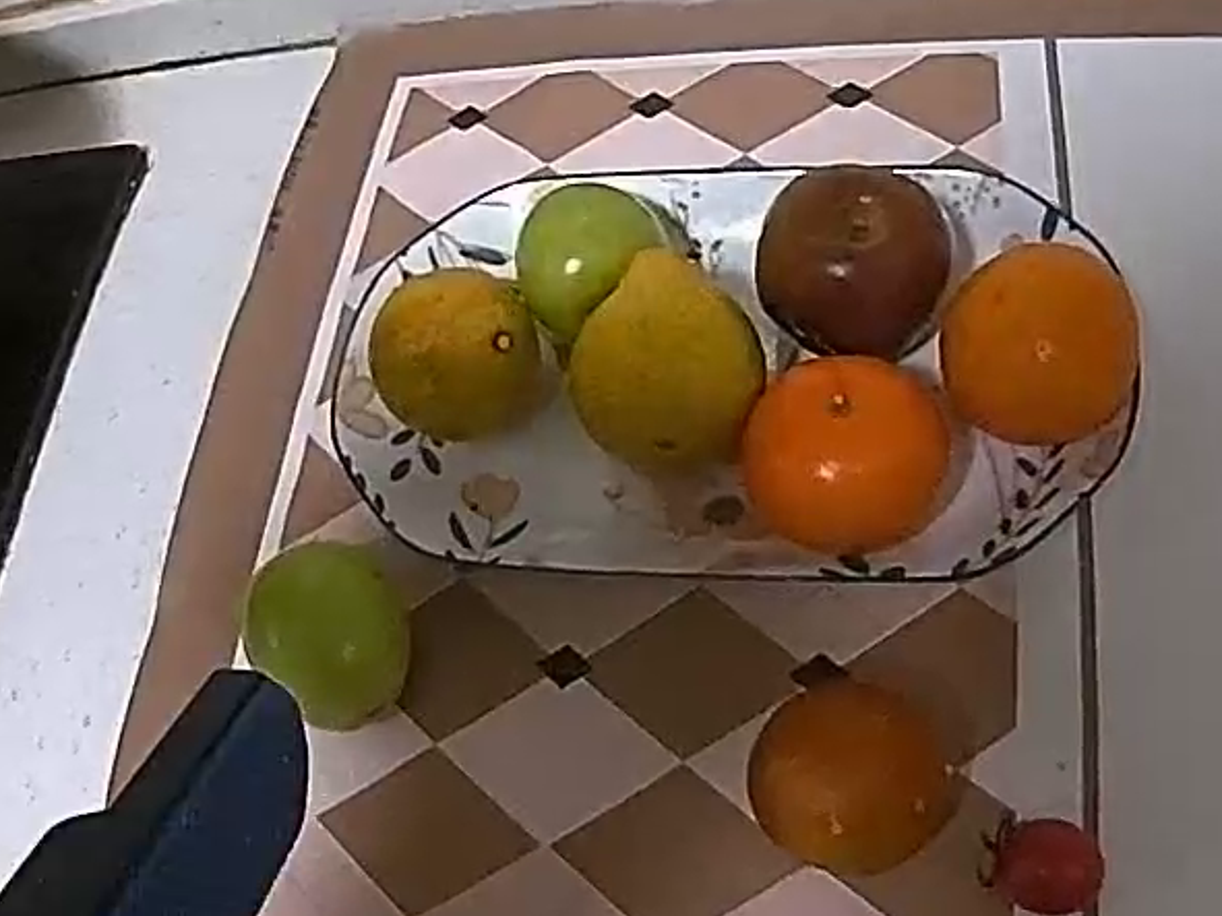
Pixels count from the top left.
(1) In 'from the camera, the green apple near (x=577, y=247) is on the ___ of the green fruit near (x=325, y=621)', which option is incorrect, right or left?
Solution: left
(2) Sweeping your gaze up the frame from its lower edge, which would you notice first, the green fruit near (x=325, y=621) or the green apple near (x=577, y=247)?
Solution: the green fruit
(3) If the image is turned a quarter turn clockwise, does the orange near (x=1036, y=340) end up lower or higher than the green apple near (x=577, y=247)?
Solution: lower
(4) Would a robot be mistaken if it reported that the green fruit near (x=325, y=621) appears left of the brown apple near (x=852, y=257) in the camera image?
Solution: no
(5) Would a gripper entering from the left border of the photo reach the brown apple near (x=852, y=257) sooner than one entering from the right border?
Solution: no
